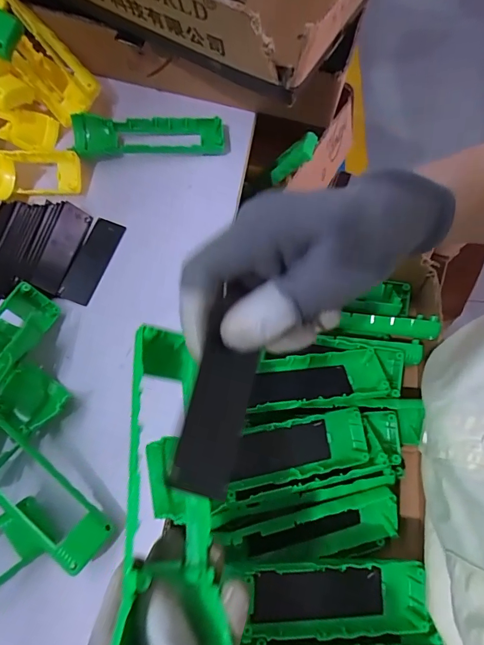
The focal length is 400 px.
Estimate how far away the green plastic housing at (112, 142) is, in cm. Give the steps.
Edge pixels: (73, 136), (225, 136)
Physical size ~ 16.0 cm
Size in pixels = 225 - 73 = 152 px
Depth = focal length * physical size / size in pixels = 400 * 16.0 / 152 = 42.1 cm
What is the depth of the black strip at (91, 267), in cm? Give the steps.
Edge pixels: (111, 221), (70, 301)
Physical size ~ 8.7 cm
Size in pixels = sqrt((111 - 70)**2 + (301 - 221)**2) = 90 px
Depth = focal length * physical size / size in pixels = 400 * 8.7 / 90 = 38.7 cm
